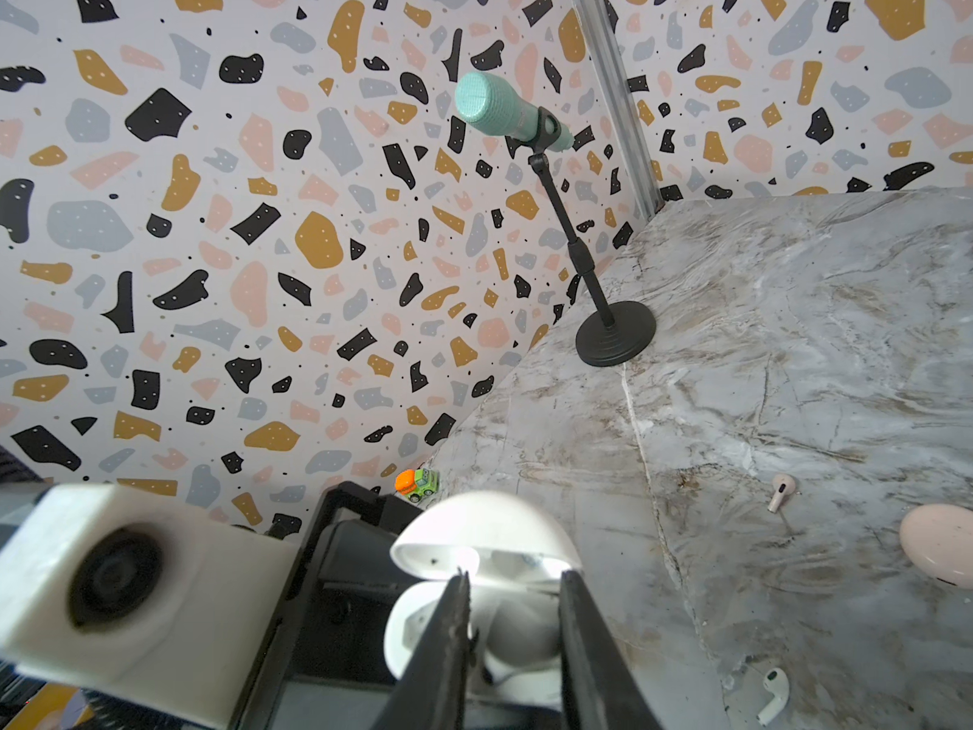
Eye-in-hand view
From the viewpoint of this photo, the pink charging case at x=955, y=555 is 25.5 centimetres away.
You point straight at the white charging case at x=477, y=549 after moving 0.8 centimetres left and 0.6 centimetres up.
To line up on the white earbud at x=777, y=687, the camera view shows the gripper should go down.
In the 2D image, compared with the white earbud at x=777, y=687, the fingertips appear higher.
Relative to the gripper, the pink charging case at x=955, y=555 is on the right.
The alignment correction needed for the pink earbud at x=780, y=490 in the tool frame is 22.2 centimetres right and 15.3 centimetres down.
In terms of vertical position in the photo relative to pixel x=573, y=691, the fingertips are further up.
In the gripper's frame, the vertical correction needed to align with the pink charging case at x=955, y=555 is 12.9 centimetres down.
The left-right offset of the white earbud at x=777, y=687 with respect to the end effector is 17.2 centimetres right.
